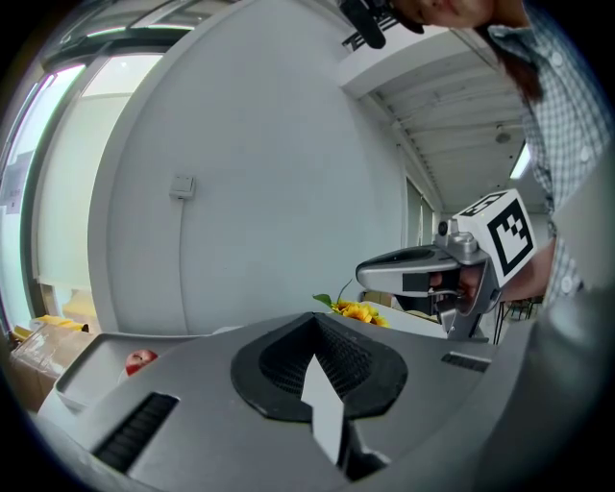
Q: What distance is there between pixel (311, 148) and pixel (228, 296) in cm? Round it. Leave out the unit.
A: 82
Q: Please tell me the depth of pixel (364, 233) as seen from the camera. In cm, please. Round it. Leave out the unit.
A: 103
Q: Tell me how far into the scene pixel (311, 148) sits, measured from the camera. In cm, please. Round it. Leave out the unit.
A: 70
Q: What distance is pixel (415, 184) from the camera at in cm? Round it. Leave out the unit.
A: 230
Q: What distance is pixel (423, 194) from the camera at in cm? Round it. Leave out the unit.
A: 258
